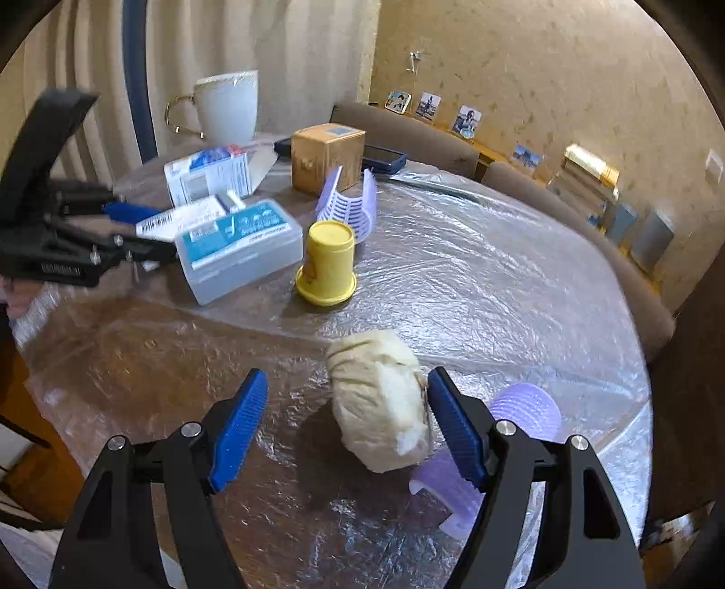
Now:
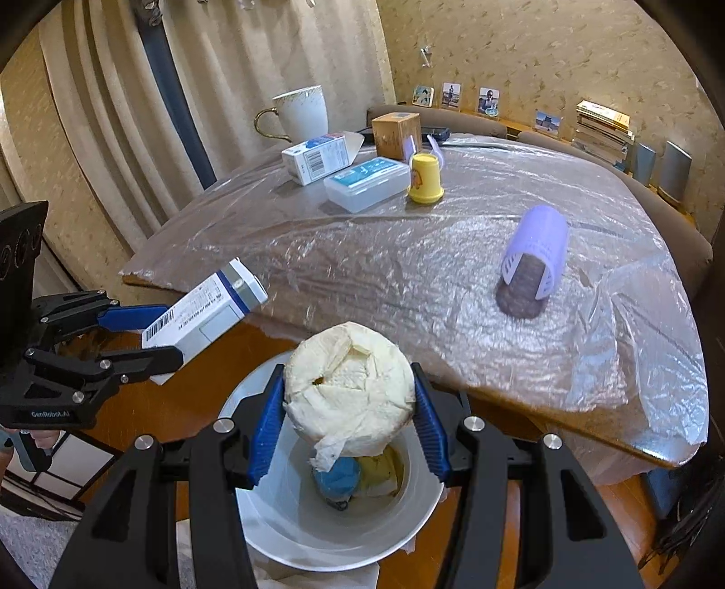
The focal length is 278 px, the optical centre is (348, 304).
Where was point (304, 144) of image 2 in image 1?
[192, 159]
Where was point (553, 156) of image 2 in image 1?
[538, 223]
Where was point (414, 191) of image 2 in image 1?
[304, 285]
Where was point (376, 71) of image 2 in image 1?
[356, 65]
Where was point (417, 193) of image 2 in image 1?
[308, 289]
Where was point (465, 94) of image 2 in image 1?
[443, 108]
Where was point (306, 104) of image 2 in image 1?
[230, 95]
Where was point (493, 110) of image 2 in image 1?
[469, 131]
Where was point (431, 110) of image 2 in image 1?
[401, 118]
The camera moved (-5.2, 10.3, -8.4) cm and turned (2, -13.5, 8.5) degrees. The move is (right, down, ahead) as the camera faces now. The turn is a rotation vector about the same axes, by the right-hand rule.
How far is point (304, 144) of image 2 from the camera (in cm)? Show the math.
Same point in image 1: (192, 159)
Lens distortion: too large to triangulate
Estimated depth ≈ 32.3 cm
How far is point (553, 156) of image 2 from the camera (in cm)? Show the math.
Same point in image 1: (538, 223)
Lens distortion: too large to triangulate
Estimated depth ≈ 29.5 cm
